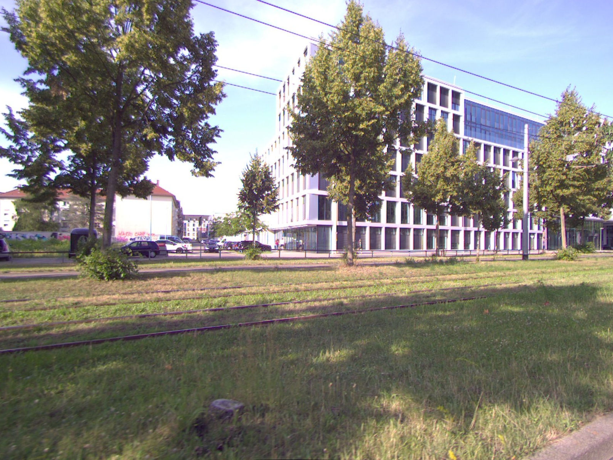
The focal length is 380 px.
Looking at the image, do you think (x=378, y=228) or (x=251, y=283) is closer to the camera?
(x=251, y=283)

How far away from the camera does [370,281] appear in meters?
11.6

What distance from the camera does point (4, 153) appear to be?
1892cm

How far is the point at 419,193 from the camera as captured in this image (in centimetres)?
3543

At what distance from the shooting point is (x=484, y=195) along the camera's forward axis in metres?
23.3

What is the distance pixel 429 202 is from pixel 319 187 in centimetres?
1317

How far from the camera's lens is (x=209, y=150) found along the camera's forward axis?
13492 millimetres

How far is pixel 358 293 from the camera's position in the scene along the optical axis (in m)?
9.49

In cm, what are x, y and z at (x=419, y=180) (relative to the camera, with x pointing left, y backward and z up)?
(-1087, -3674, 458)

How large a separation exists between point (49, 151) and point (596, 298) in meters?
23.2

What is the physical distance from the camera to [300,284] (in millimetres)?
10888

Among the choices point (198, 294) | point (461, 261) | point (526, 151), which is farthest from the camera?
point (526, 151)

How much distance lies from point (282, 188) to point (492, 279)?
42.8 m

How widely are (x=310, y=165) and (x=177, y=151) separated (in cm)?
663

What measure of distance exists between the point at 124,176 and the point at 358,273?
15.8m

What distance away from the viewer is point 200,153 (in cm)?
1322

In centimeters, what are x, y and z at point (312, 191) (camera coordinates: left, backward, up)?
(-67, -4438, 430)

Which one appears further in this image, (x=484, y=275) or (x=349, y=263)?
(x=349, y=263)

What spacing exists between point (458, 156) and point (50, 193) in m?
33.5

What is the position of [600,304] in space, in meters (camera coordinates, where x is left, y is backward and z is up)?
(-5.94, -7.80, -1.45)

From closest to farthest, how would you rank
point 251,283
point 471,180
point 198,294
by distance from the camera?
point 198,294, point 251,283, point 471,180

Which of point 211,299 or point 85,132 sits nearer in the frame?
point 211,299

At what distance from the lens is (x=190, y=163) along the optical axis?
13112 mm
